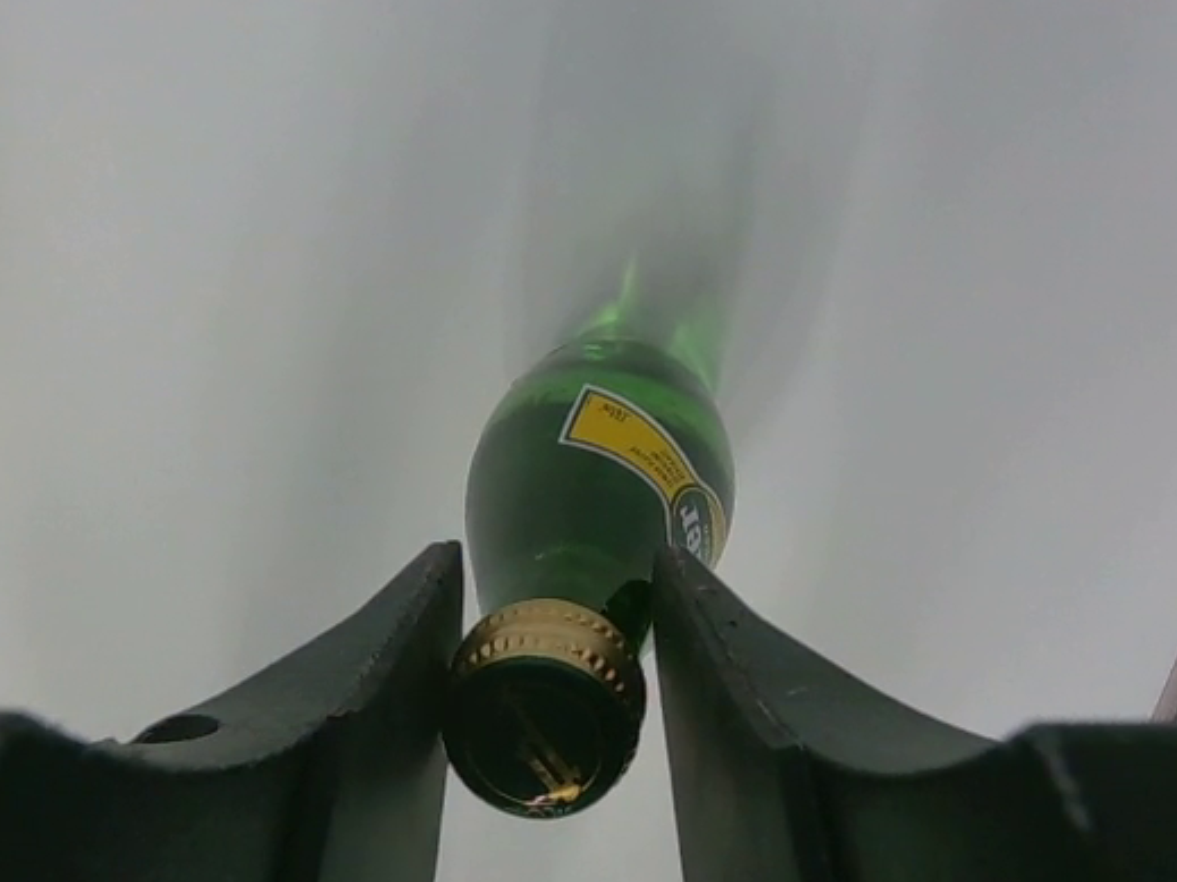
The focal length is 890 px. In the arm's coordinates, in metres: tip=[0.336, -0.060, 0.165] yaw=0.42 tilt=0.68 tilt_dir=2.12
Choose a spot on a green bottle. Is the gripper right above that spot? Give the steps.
Green bottle: at (602, 468)
Where the gripper would land: (556, 556)
Error right in the picture: about 0.006 m
Error up in the picture: about 0.008 m
Picture right, in the arm's axes = (cos(yaw), sin(yaw)) = (cos(0.42), sin(0.42)) = (0.913, 0.408)
Picture up, in the arm's axes = (-sin(yaw), cos(yaw)) = (-0.408, 0.913)
Move = error right * picture right + error up * picture up = 0.006 * (0.913, 0.408) + 0.008 * (-0.408, 0.913) = (0.002, 0.010) m
Goal = tip + move = (0.336, -0.060) + (0.002, 0.010) = (0.338, -0.050) m
Distance to move = sqrt(0.002^2 + 0.010^2) = 0.010 m
Lined up (within 0.02 m)? 0.010 < 0.02, so yes
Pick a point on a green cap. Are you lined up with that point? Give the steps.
Green cap: at (545, 694)
Where the gripper would land: (556, 556)
Error right in the picture: about 0.003 m
Error up in the picture: about -0.007 m
Picture right, in the arm's axes = (cos(yaw), sin(yaw)) = (cos(0.42), sin(0.42)) = (0.913, 0.408)
Picture up, in the arm's axes = (-sin(yaw), cos(yaw)) = (-0.408, 0.913)
Move = error right * picture right + error up * picture up = 0.003 * (0.913, 0.408) + (-0.007) * (-0.408, 0.913) = (0.006, -0.005) m
Goal = tip + move = (0.336, -0.060) + (0.006, -0.005) = (0.342, -0.065) m
Distance to move = sqrt(0.006^2 + (-0.005)^2) = 0.008 m
Lined up (within 0.02 m)? 0.008 < 0.02, so yes
